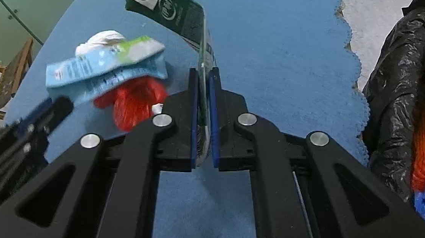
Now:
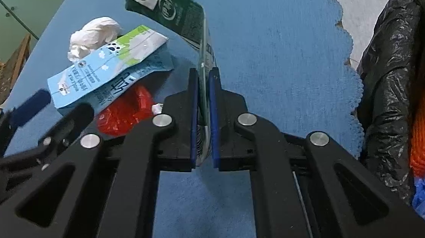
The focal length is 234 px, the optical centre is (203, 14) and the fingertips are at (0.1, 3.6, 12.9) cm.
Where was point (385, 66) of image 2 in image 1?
[392, 92]
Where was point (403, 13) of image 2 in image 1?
[412, 37]
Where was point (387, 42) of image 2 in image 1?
[395, 67]
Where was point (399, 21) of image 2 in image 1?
[407, 46]
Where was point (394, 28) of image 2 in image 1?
[402, 53]
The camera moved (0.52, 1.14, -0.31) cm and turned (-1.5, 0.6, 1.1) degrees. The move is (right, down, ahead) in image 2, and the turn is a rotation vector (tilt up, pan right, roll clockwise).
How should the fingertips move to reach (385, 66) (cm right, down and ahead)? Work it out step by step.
Same point in image 1: (392, 92)
Lens distortion: too large to triangulate
Estimated depth ≈ 11.1 cm
Right of the camera ≈ 11.4 cm
Down from the camera ≈ 3.3 cm
Offset = (right, down, depth) − fingertips = (11.4, 3.3, 11.1) − (0.1, 3.6, 12.9) = (11.3, -0.3, -1.8) cm
Between the fingers? no
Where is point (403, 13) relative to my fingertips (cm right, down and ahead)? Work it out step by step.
Same point in image 1: (412, 37)
Lens distortion: too large to triangulate
Estimated depth ≈ 12.4 cm
Right of the camera ≈ 14.6 cm
Down from the camera ≈ -0.1 cm
Offset = (right, down, depth) − fingertips = (14.6, -0.1, 12.4) − (0.1, 3.6, 12.9) = (14.5, -3.7, -0.5) cm
Between the fingers? no
